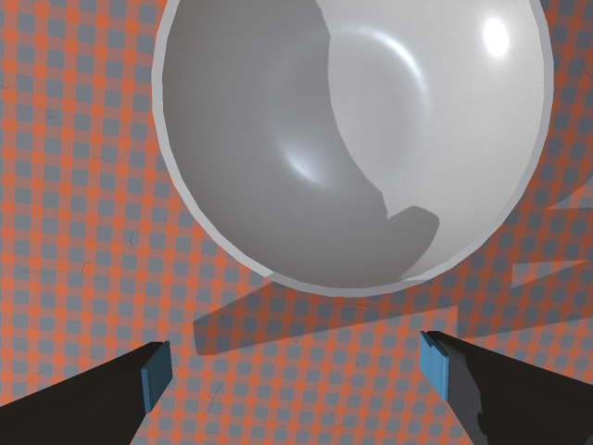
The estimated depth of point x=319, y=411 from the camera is 0.123 m.
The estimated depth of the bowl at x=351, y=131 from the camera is 0.102 m.
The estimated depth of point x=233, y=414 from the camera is 0.121 m.
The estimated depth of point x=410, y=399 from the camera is 0.124 m.
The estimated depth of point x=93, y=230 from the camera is 0.107 m.
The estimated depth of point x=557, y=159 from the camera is 0.112 m.
